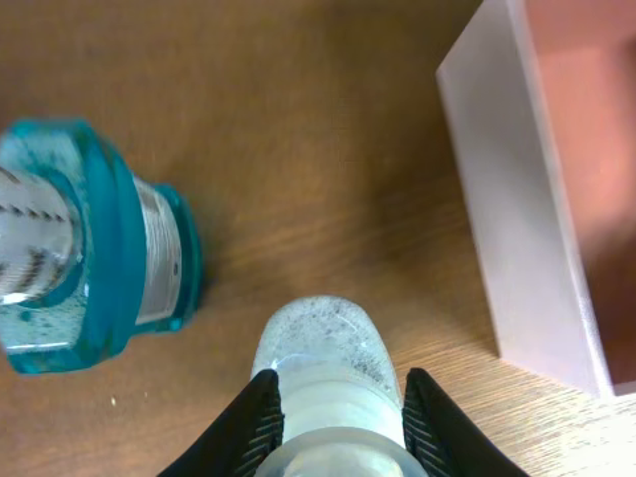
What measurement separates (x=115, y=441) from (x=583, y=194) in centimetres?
31.9

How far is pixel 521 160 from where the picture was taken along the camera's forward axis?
0.630 ft

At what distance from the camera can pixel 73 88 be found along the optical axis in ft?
0.87

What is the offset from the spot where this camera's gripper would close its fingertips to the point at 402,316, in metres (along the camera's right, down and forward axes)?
(0.045, 0.013, 0.162)

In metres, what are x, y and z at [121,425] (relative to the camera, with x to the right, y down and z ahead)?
(-0.109, 0.105, 0.246)

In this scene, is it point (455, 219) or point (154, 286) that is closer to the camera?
point (154, 286)

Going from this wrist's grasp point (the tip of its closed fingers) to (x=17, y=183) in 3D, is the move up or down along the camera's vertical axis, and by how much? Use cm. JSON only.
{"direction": "up", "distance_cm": 4.6}

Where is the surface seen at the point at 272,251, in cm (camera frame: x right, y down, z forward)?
(-2.7, 0.7, 25.8)

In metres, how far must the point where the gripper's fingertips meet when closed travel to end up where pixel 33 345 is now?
0.09

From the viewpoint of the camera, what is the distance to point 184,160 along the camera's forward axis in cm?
26.2

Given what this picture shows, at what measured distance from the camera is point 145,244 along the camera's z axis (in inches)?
6.00

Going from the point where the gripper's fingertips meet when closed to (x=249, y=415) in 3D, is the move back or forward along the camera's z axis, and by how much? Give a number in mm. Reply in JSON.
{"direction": "back", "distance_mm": 22}

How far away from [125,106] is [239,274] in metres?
0.12

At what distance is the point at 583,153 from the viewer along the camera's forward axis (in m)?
0.27

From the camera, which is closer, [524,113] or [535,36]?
[524,113]

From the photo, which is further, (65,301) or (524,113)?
(524,113)

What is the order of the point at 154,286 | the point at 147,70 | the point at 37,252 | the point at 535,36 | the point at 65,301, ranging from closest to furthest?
1. the point at 37,252
2. the point at 65,301
3. the point at 154,286
4. the point at 535,36
5. the point at 147,70

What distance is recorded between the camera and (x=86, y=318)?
0.406 ft

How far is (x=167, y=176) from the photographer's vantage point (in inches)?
10.26

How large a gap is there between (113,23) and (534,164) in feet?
0.84

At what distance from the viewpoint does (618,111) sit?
274 mm

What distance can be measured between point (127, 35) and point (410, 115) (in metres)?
0.18

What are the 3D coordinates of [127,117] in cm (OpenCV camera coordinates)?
(-11.3, -7.2, 26.3)

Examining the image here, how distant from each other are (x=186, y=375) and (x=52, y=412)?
7.4cm

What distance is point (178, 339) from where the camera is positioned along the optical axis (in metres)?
0.25

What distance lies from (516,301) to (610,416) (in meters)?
0.12

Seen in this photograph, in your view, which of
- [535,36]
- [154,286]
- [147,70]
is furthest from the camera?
[147,70]
